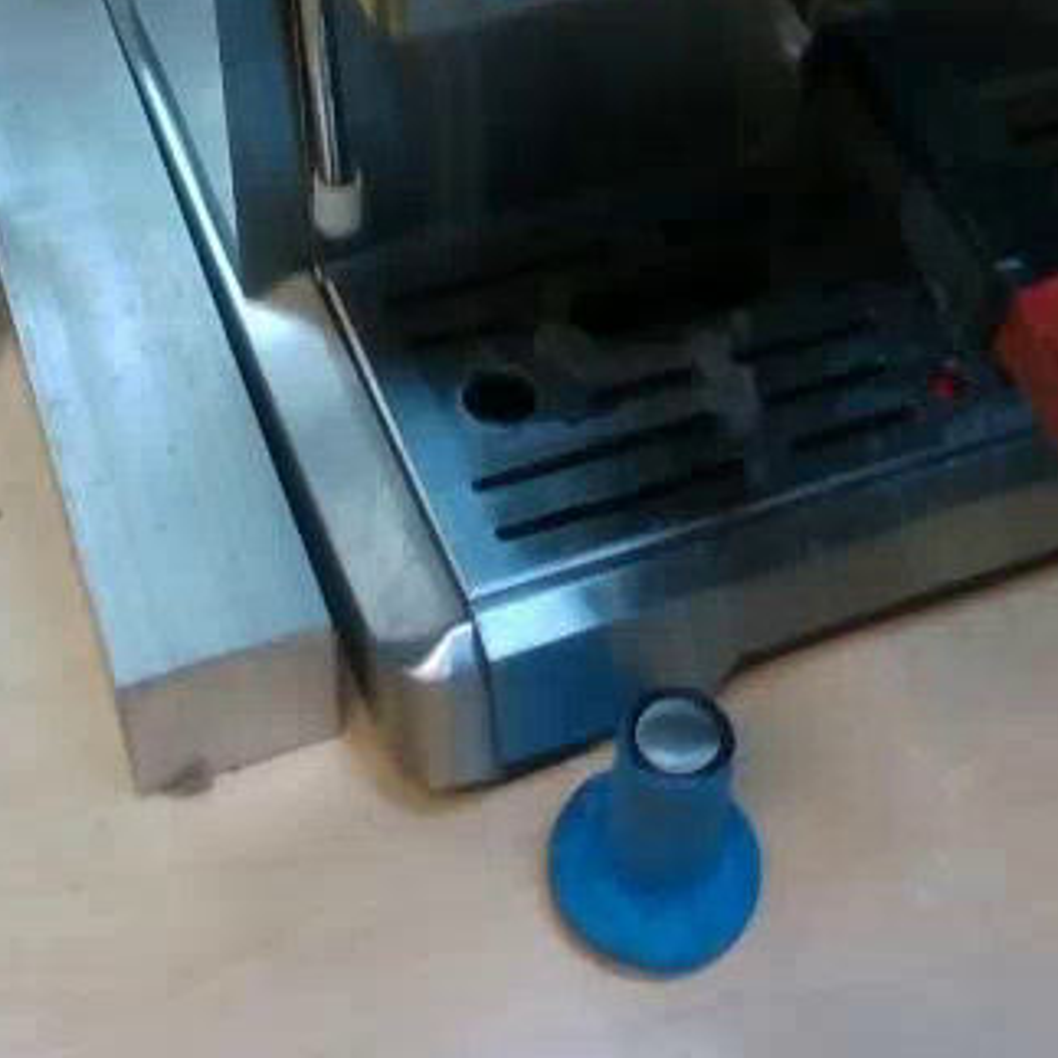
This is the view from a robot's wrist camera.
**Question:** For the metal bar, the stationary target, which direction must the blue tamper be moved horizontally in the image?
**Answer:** Left

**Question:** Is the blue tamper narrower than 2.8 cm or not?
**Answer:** No

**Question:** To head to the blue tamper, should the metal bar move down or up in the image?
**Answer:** Down

